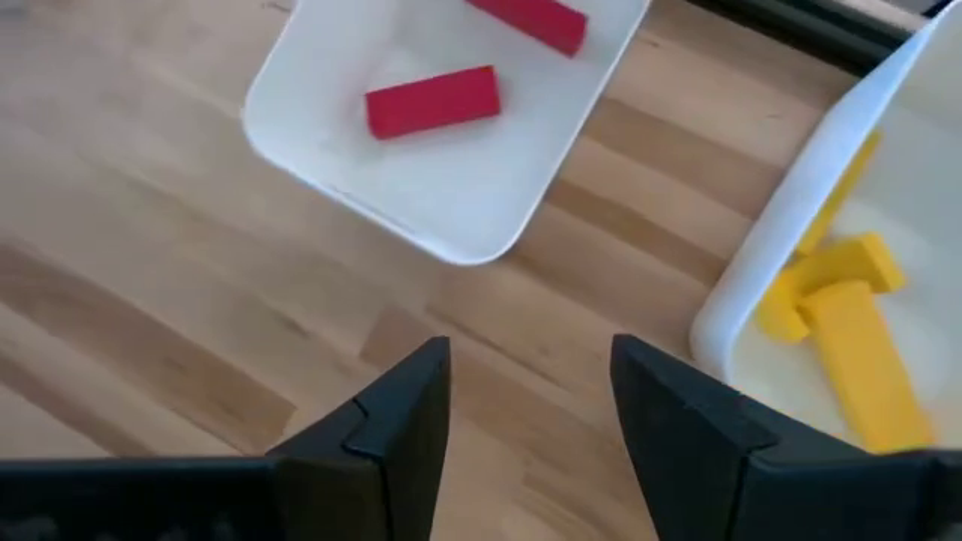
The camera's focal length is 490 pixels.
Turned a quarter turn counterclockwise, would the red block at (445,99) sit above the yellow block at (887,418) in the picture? no
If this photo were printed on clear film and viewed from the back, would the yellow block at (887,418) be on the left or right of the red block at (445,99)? left
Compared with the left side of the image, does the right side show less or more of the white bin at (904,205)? more
